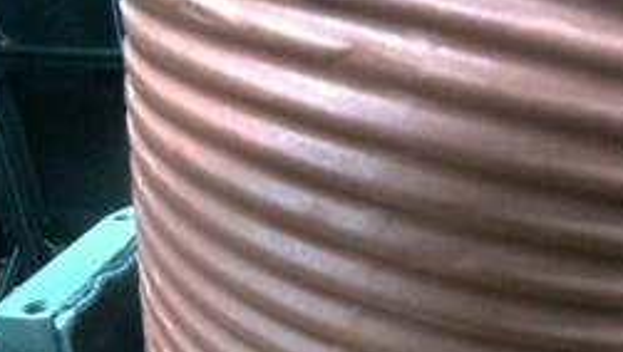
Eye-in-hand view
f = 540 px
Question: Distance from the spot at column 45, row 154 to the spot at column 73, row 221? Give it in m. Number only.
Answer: 0.19

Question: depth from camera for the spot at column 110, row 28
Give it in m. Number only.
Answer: 1.23

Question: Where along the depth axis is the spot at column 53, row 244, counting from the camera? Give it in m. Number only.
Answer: 1.50

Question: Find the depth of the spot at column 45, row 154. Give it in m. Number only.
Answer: 1.42

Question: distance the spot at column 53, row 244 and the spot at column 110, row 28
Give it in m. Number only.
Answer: 0.62

